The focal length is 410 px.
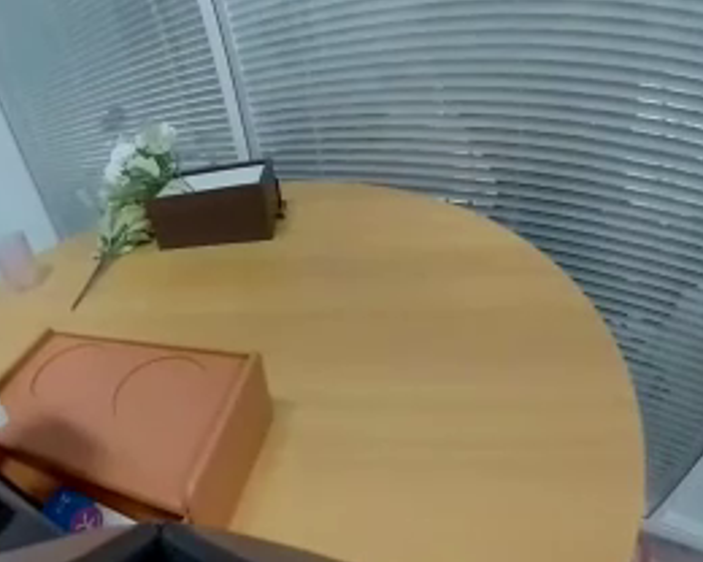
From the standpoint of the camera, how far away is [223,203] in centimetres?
62.5

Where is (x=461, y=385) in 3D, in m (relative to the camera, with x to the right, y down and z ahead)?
(0.105, 0.094, 0.400)

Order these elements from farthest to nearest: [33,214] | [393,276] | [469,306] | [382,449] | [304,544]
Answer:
[33,214] → [393,276] → [469,306] → [382,449] → [304,544]

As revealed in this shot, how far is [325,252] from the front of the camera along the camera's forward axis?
619 mm

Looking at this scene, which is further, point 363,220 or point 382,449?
point 363,220

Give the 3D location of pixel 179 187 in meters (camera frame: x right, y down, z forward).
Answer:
(-0.282, -0.169, 0.659)

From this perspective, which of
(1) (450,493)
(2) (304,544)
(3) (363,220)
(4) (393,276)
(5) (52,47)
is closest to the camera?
(2) (304,544)

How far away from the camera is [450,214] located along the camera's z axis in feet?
2.335

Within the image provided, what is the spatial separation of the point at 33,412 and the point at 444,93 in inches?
30.37

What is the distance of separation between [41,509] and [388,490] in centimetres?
27.1

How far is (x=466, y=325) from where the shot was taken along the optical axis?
47.4cm

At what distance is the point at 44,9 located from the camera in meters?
0.859

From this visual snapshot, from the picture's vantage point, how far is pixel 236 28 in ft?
2.546

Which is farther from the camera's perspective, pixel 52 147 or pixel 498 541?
pixel 52 147

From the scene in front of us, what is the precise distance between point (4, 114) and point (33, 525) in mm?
1736

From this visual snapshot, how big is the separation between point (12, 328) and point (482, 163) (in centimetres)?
85.1

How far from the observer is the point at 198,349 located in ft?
1.070

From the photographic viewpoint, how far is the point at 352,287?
1.773 feet

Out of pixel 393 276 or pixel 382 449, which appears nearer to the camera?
pixel 382 449

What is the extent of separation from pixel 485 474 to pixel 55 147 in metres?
1.557

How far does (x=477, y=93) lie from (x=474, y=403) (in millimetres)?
540

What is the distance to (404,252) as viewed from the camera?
2.001 ft

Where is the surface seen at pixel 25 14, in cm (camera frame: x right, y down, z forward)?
(-88.8, -88.6, 88.4)
